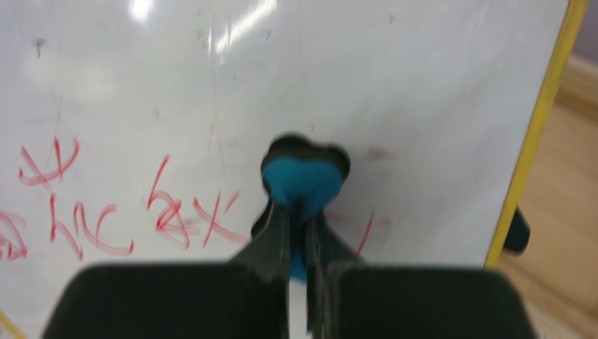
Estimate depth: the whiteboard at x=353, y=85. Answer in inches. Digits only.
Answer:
4.8
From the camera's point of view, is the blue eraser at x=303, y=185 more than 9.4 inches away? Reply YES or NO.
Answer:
NO.
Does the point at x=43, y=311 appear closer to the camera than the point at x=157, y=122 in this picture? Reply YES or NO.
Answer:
NO.
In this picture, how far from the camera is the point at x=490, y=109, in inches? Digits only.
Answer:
4.8
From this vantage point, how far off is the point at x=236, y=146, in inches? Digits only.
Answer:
5.5
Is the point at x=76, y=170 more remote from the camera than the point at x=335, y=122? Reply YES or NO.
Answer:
YES.
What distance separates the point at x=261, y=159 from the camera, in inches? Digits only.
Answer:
5.6
